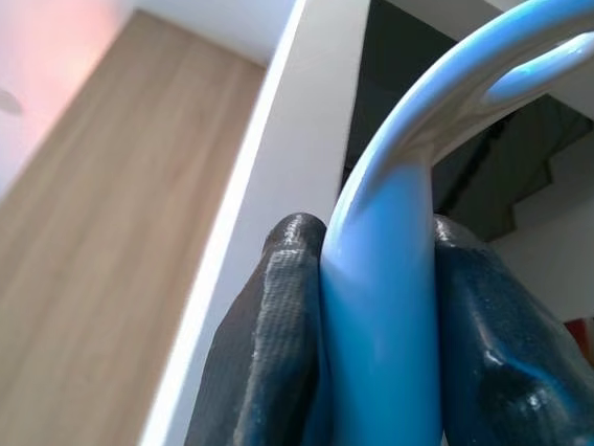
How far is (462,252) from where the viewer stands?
0.224 ft

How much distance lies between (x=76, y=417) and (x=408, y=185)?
1014 mm

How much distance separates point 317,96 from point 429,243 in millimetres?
796

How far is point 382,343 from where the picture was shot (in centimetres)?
6.5

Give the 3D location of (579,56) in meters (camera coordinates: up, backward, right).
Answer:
(0.027, -0.069, 0.047)

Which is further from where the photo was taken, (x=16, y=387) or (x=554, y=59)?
(x=16, y=387)

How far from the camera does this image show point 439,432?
0.210 ft

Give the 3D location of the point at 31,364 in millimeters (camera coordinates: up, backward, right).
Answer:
(-296, -884, -553)

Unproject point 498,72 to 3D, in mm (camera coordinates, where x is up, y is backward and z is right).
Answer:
(22, -61, 29)

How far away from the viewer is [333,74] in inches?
32.99

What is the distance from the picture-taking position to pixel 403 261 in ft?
0.220

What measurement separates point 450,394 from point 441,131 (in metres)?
0.041

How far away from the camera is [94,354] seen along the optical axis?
3.005 ft

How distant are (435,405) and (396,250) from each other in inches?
0.95

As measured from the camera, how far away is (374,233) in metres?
0.067

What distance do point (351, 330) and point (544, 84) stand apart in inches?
2.12

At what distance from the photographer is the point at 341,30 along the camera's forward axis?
0.865 meters

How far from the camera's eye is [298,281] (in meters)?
0.065

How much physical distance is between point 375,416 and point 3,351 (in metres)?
1.051

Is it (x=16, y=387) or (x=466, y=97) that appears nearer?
(x=466, y=97)

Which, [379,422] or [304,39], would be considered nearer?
[379,422]
